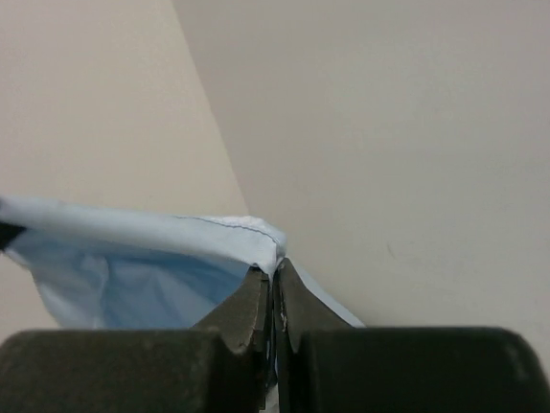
**The spot at pixel x=213, y=74 is how far from the camera? Use meters.**
It's roughly 0.756m from the lens.

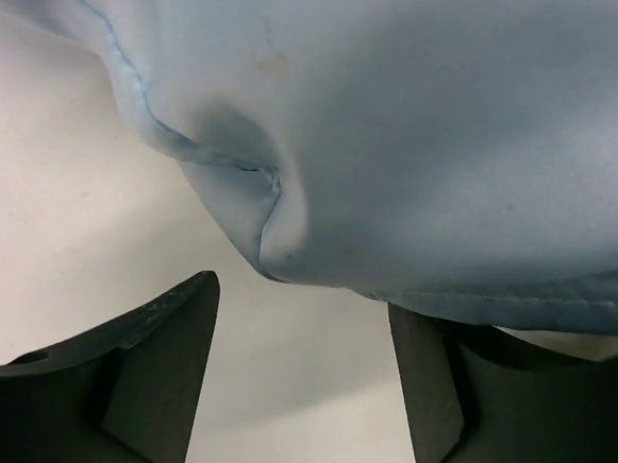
**The spot at pixel x=95, y=205 is how far from the camera? Use meters.**
It's roughly 0.217m from the lens.

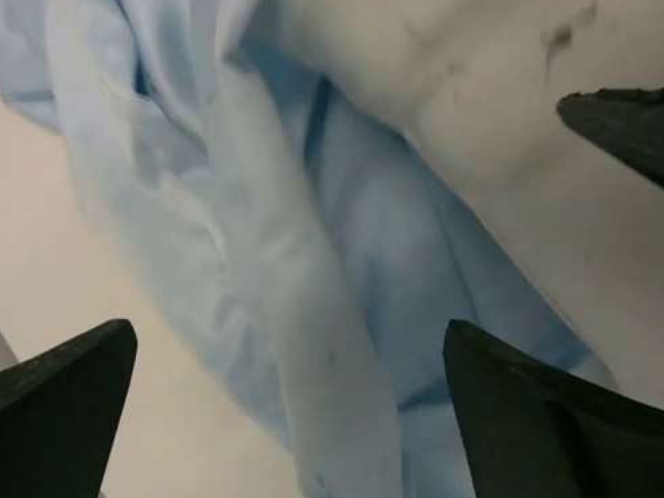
**The spot at pixel x=134, y=198 is how far from the camera? Use meters.**
It's roughly 0.357m from the lens.

